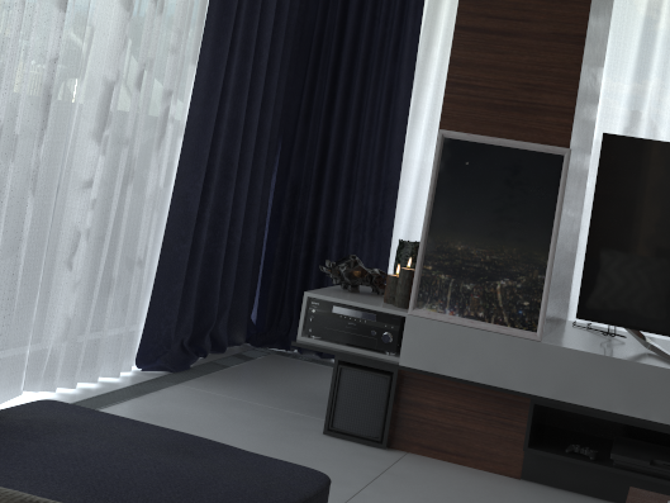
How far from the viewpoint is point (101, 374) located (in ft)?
15.2

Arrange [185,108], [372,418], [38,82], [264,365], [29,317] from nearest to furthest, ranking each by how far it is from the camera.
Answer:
[38,82] < [29,317] < [372,418] < [185,108] < [264,365]

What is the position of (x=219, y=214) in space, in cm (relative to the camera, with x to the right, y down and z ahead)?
(-54, -18, 531)

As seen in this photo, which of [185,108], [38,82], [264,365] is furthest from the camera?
[264,365]

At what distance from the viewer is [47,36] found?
12.2 ft

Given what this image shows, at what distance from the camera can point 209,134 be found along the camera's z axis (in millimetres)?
4997

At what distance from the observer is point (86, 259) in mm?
4338

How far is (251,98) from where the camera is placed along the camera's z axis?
540 cm

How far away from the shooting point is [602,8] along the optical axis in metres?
4.39

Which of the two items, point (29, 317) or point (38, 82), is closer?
point (38, 82)

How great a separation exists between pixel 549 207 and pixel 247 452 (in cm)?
172

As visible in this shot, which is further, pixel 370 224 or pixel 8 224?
pixel 370 224

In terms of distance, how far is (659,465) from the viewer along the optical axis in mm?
4002

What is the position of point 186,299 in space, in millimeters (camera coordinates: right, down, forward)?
(-680, 215, 5222)

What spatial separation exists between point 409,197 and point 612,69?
1223 millimetres

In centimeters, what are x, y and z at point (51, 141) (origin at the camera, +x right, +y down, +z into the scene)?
(-99, -38, 390)

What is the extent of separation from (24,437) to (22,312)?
1478 millimetres

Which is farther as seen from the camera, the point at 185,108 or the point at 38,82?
the point at 185,108

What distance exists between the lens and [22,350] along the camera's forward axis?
4015 mm

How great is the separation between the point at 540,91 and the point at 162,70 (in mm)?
1547

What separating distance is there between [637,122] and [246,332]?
7.30 feet

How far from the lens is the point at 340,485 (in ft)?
12.3

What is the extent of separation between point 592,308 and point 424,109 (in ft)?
6.27
